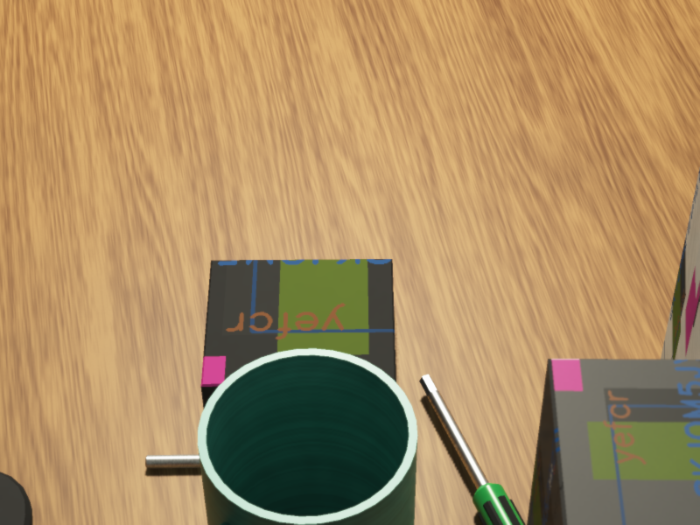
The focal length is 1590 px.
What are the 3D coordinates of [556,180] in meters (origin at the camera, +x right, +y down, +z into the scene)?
(0.104, -0.041, 0.808)

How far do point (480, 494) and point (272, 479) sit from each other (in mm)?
88

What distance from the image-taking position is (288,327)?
704 millimetres

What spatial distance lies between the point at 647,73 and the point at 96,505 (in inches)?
15.31

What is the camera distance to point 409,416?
56.7cm

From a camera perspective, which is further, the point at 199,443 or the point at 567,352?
the point at 567,352

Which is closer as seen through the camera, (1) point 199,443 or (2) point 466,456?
(1) point 199,443

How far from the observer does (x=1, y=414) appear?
70.6 cm

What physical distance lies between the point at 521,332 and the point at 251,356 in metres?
0.13

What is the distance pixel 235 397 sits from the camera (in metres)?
0.59

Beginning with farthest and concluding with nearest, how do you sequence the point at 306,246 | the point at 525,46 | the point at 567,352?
the point at 525,46
the point at 306,246
the point at 567,352

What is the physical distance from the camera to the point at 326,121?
0.84 metres

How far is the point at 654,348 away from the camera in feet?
2.39

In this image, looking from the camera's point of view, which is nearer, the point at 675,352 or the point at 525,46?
the point at 675,352

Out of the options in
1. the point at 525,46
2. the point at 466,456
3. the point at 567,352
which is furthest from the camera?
the point at 525,46

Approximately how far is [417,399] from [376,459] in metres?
0.10

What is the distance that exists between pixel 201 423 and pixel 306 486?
9.4 cm

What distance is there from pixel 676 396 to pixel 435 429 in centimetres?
33.8

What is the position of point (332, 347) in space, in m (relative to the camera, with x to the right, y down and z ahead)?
(-0.007, 0.037, 0.696)

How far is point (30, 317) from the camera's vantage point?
2.448 feet

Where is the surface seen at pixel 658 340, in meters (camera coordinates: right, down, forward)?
(0.142, 0.036, 0.733)

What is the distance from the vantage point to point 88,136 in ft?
2.73

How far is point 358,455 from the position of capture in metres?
0.62
